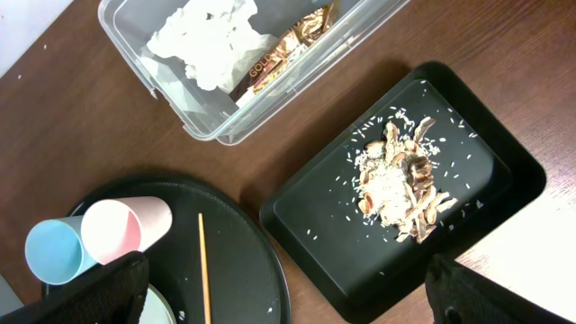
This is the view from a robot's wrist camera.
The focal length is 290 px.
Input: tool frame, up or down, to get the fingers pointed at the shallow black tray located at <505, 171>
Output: down
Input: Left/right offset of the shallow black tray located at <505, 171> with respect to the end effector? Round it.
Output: 26 cm to the right
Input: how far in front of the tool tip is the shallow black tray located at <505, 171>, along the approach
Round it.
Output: about 23 cm
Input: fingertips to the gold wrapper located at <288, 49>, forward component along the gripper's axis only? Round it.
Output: about 29 cm
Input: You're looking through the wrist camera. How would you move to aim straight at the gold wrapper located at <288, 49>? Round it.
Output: 0 cm to the right; 5 cm up
